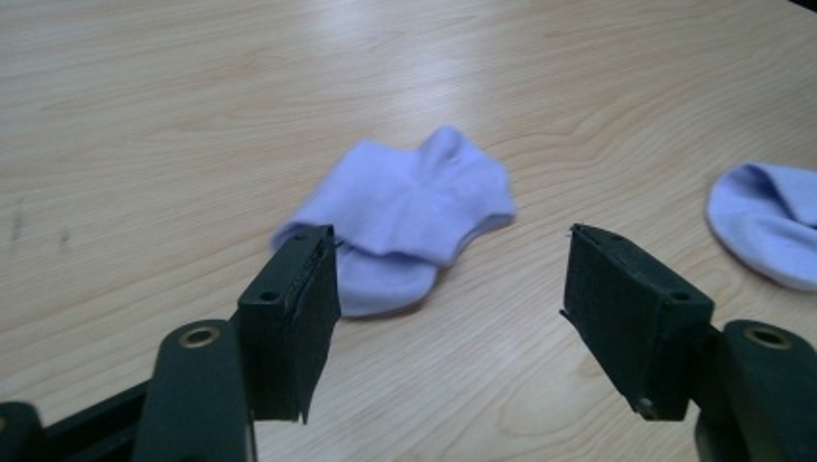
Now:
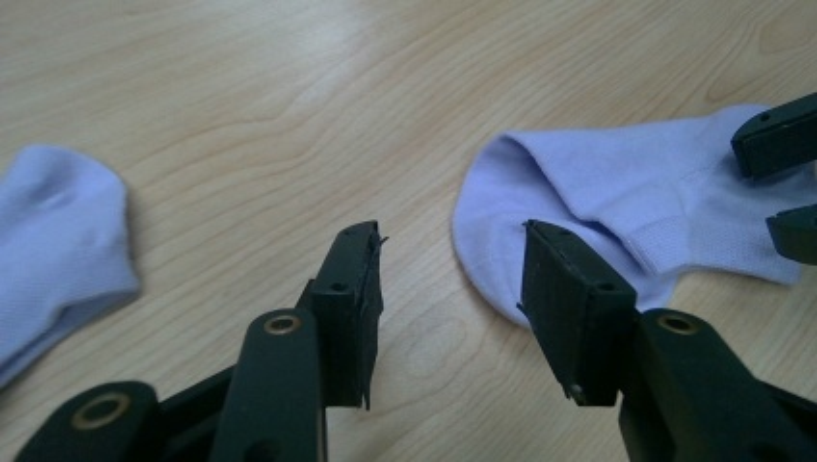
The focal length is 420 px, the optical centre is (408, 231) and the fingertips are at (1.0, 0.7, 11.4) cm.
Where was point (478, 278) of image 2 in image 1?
[738, 247]
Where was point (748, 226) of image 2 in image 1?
out of view
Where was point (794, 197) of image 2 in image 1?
out of view
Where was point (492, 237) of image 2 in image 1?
[747, 224]
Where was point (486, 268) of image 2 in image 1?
[746, 240]
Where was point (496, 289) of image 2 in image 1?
[755, 253]
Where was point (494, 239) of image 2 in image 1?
[749, 226]
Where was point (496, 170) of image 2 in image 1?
[734, 187]
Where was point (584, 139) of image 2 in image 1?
[806, 174]
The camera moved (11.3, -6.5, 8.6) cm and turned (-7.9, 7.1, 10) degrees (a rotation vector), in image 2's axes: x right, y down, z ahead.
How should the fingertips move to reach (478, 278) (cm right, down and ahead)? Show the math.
Same point in image 1: (738, 247)
Lens distortion: small
With the camera's turn undone = (738, 247) rotated by (7.9, -7.1, -10) degrees = (658, 141)
Parallax in x = 658 − 478 = 180 px
Pixels from centre = 658 − 408 = 250 px
Depth = (focal length × move right − pixels from centre × move ahead) ÷ parallax = (420 × 11.3 − 250 × 8.6) ÷ 180 = (4746 − 2150) ÷ 180 = 2596 ÷ 180 = 14.4 cm
Right of the camera = (x − centre x) × depth ÷ focal length = (478 − 408) × 14.4 ÷ 420 = 2.4 cm
Down from the camera = (y − centre y) × depth ÷ focal length = (278 − 231) × 14.4 ÷ 420 = 1.6 cm
From the fingertips = (right, down, depth) − fingertips = (2.4, 1.6, 14.4) − (1.0, 0.7, 11.4) = (1.4, 0.9, 3.0) cm
Is that point where the fingertips would close? no
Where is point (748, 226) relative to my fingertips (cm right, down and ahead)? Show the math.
Same point in image 1: out of view, so can't triangulate
Depth by eye ≈ 15.7 cm
Right of the camera ≈ 12.9 cm
Down from the camera ≈ -0.2 cm
From the fingertips = (right, down, depth) − fingertips = (12.9, -0.2, 15.7) − (1.0, 0.7, 11.4) = (11.9, -0.9, 4.3) cm
Is that point where the fingertips would close? no
